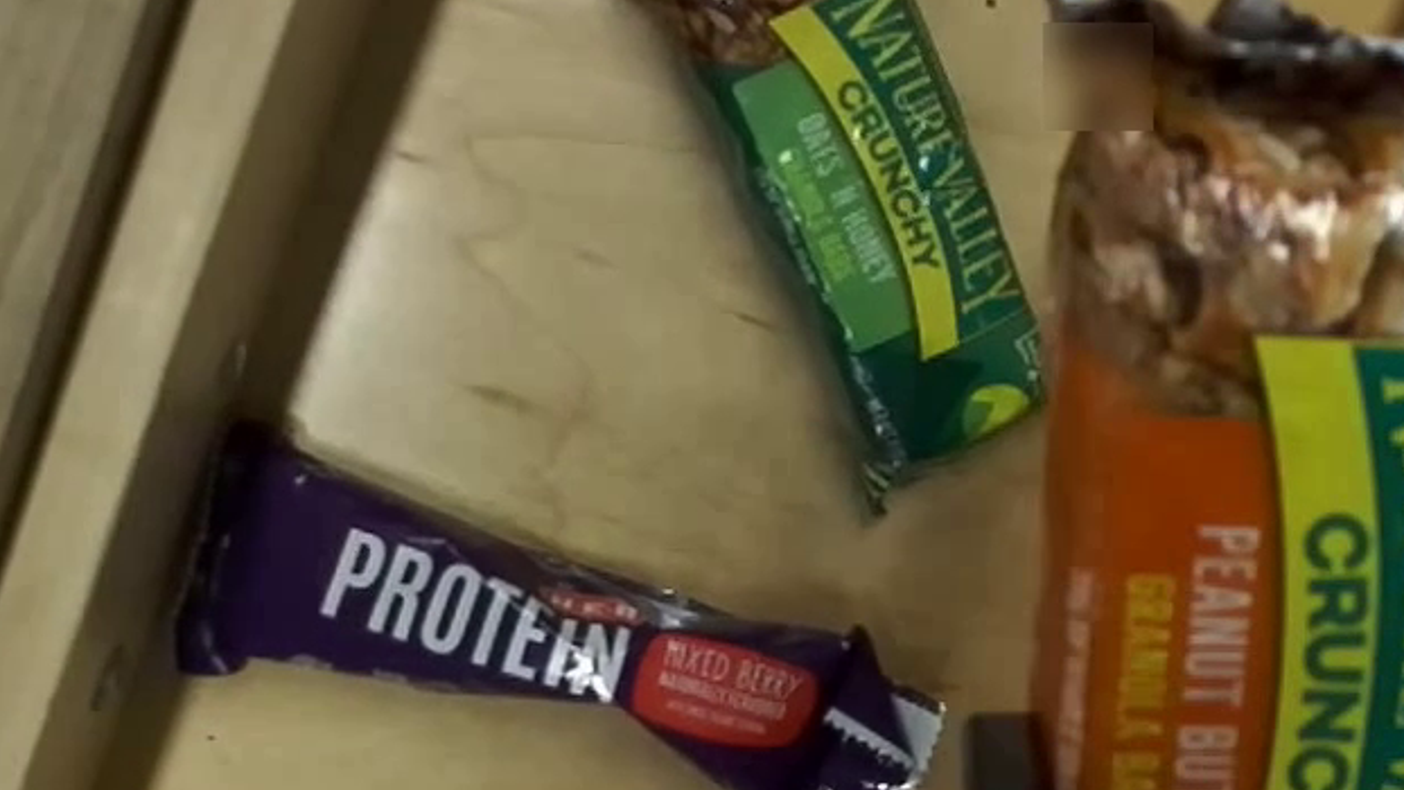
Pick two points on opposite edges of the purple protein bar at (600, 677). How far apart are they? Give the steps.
Actual size ≈ 14.5 cm
Endpoints: (202, 543), (918, 784)
Size in the image = √((918 − 202)² + (784 − 543)²) = 755 px
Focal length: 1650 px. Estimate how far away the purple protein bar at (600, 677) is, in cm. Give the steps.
Distance from the camera = focal length × actual size / size in the image = 1650 × 14.5 / 755 = 31.7 cm
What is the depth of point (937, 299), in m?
0.307
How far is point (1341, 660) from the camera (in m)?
0.134
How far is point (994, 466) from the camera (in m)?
0.348
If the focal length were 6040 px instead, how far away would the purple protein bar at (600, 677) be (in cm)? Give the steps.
Distance from the camera = focal length × actual size / size in the image = 6040 × 14.5 / 755 = 116.0 cm
